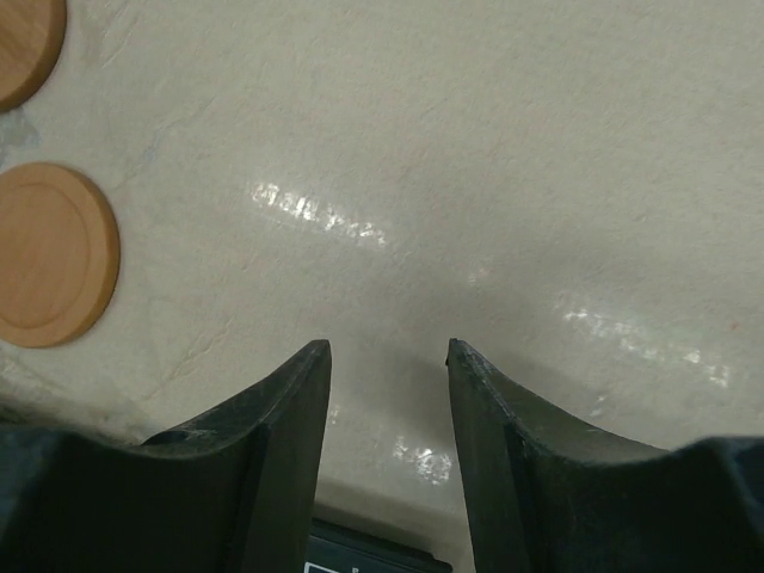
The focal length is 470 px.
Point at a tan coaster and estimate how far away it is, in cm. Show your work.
Position in the image: (60, 235)
Endpoints: (59, 166), (59, 343)
Span in pixels = 343 - 166 = 177 px
Actual span ~ 8.4 cm
Distance = focal length * actual span / span in pixels = 470 * 8.4 / 177 = 22.3 cm
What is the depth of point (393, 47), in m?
0.190
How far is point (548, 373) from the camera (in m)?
0.175
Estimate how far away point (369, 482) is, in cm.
19.1
